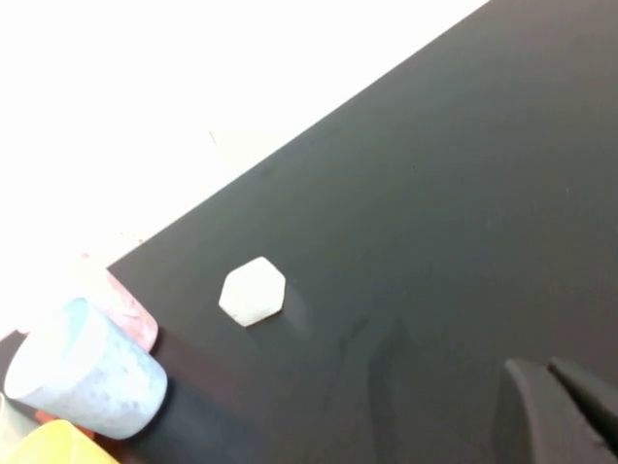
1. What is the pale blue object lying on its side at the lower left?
A cup
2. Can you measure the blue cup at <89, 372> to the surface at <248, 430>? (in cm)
Between the blue cup at <89, 372> and the surface at <248, 430>, the distance is 10.7 centimeters.
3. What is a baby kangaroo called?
A joey
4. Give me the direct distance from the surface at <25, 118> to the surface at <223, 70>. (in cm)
The vector from the surface at <25, 118> to the surface at <223, 70> has a length of 18.9 centimeters.
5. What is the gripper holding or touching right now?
The gripper doesn't appear to be holding or touching anything.
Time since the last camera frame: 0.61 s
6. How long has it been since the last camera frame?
It has been 0.61 s since the last camera frame.
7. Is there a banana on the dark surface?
No, there isn't.
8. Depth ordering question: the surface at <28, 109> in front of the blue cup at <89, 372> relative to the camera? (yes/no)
no
